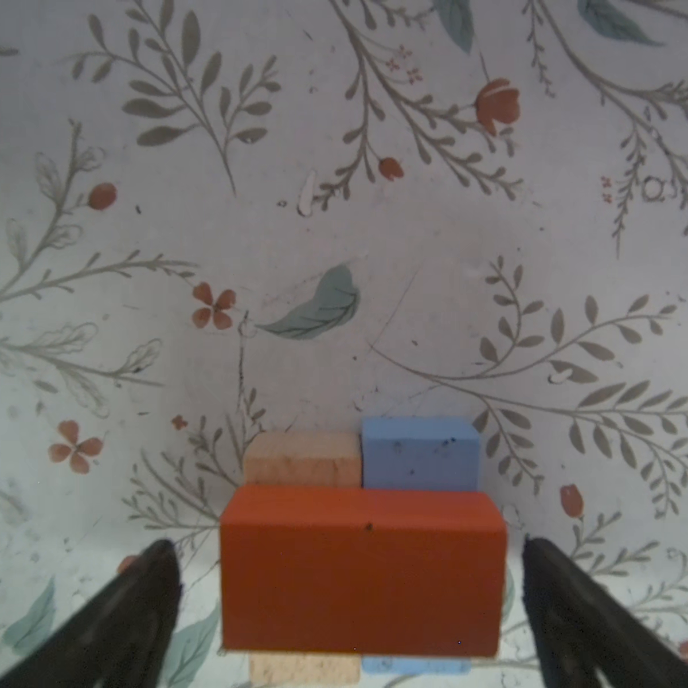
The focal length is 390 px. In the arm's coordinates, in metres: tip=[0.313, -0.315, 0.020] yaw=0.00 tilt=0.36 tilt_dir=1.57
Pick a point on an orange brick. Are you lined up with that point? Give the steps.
Orange brick: pixel (359, 566)
Spot straight below the gripper: (351, 564)
Error right in the image ≈ 0.002 m
Error up in the image ≈ 0.007 m
Image right, in the arm's axes = (cos(yaw), sin(yaw)) = (cos(0.00), sin(0.00)) = (1.000, 0.000)
Image up, in the arm's axes = (-sin(yaw), cos(yaw)) = (0.000, 1.000)
Move = error right * image right + error up * image up = 0.002 * (1.000, 0.000) + 0.007 * (0.000, 1.000) = (0.002, 0.007) m
New position = tip + move = (0.313, -0.315) + (0.002, 0.007) = (0.315, -0.308) m
Length of the move = sqrt(0.002^2 + 0.007^2) = 0.007 m
Lined up (within 0.02 m)? 0.007 < 0.02, so yes
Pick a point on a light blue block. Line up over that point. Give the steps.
Light blue block: pixel (419, 453)
Spot straight below the gripper: (351, 564)
Error right in the image ≈ 0.017 m
Error up in the image ≈ 0.025 m
Image right, in the arm's axes = (cos(yaw), sin(yaw)) = (cos(0.00), sin(0.00)) = (1.000, 0.000)
Image up, in the arm's axes = (-sin(yaw), cos(yaw)) = (0.000, 1.000)
Move = error right * image right + error up * image up = 0.017 * (1.000, 0.000) + 0.025 * (0.000, 1.000) = (0.017, 0.025) m
New position = tip + move = (0.313, -0.315) + (0.017, 0.025) = (0.330, -0.290) m
Length of the move = sqrt(0.017^2 + 0.025^2) = 0.030 m
Lined up to begin with (within 0.02 m)? 0.030 >= 0.02, so no
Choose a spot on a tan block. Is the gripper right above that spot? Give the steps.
Tan block: pixel (301, 459)
Spot straight below the gripper: (351, 564)
Error right in the image ≈ -0.012 m
Error up in the image ≈ 0.023 m
Image right, in the arm's axes = (cos(yaw), sin(yaw)) = (cos(0.00), sin(0.00)) = (1.000, 0.000)
Image up, in the arm's axes = (-sin(yaw), cos(yaw)) = (0.000, 1.000)
Move = error right * image right + error up * image up = -0.012 * (1.000, 0.000) + 0.023 * (0.000, 1.000) = (-0.012, 0.023) m
New position = tip + move = (0.313, -0.315) + (-0.012, 0.023) = (0.301, -0.292) m
Length of the move = sqrt((-0.012)^2 + 0.023^2) = 0.026 m
Lined up (within 0.02 m)? 0.026 >= 0.02, so no
